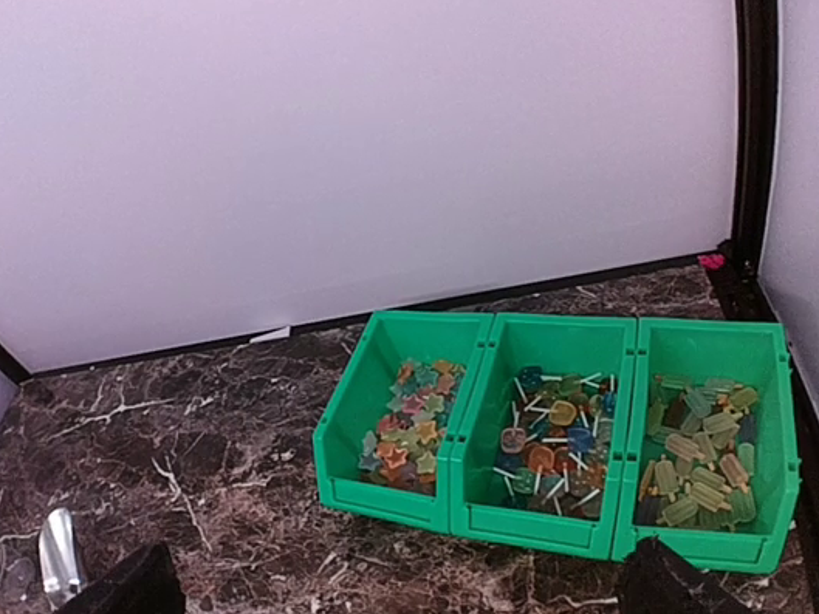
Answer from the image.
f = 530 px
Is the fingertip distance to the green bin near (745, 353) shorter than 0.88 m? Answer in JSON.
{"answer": true}

